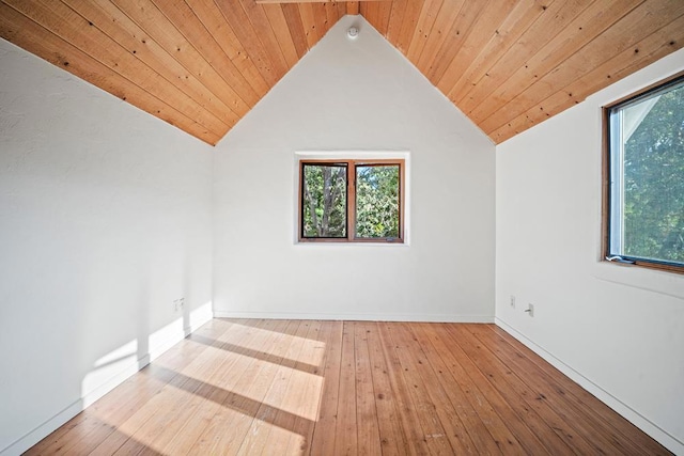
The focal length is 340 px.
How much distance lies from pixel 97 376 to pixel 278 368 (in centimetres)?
112

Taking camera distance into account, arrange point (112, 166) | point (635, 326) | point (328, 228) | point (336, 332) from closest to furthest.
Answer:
1. point (635, 326)
2. point (112, 166)
3. point (336, 332)
4. point (328, 228)

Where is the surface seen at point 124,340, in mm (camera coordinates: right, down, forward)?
(-1482, 765, 2314)

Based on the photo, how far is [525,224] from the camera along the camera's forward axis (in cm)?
302

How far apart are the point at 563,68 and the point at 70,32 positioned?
277cm

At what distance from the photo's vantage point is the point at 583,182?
2281mm

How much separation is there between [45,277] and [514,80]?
3.21 meters

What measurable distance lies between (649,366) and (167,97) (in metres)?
3.44

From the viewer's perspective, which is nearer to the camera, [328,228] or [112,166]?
[112,166]

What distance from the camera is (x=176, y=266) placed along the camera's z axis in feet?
9.80

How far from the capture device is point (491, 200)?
3.61 m

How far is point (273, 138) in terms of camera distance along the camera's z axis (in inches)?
145

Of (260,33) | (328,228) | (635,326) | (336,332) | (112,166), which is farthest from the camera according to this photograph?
(328,228)

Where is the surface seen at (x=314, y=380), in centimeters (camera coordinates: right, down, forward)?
(-19, 105, 234)

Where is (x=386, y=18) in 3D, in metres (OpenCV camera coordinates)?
(0.43, -2.05, 3.33)

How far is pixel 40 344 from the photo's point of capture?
1.68 m

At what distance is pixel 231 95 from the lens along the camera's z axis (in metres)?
3.15

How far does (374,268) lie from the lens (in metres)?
3.68

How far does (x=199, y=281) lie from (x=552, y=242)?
3.18 metres

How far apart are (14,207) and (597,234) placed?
3.19 m

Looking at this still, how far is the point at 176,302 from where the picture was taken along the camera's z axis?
118 inches

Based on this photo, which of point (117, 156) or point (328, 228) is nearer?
point (117, 156)

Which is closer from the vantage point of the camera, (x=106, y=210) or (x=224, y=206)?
(x=106, y=210)
